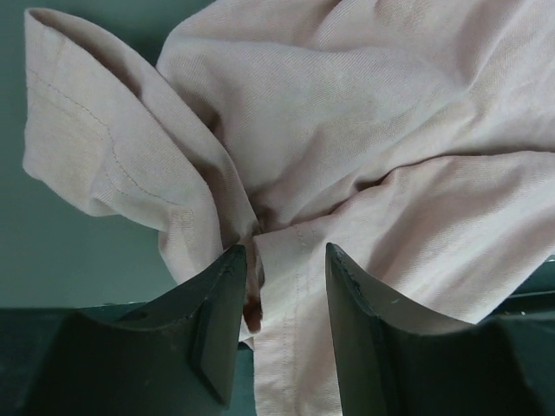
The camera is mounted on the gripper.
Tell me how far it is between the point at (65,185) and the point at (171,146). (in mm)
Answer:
49mm
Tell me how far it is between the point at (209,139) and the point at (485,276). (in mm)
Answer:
159mm
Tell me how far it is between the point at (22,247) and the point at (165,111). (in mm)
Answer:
112mm
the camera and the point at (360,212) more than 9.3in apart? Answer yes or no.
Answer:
no
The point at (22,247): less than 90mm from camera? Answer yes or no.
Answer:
no
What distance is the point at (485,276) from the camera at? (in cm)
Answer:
17.9cm
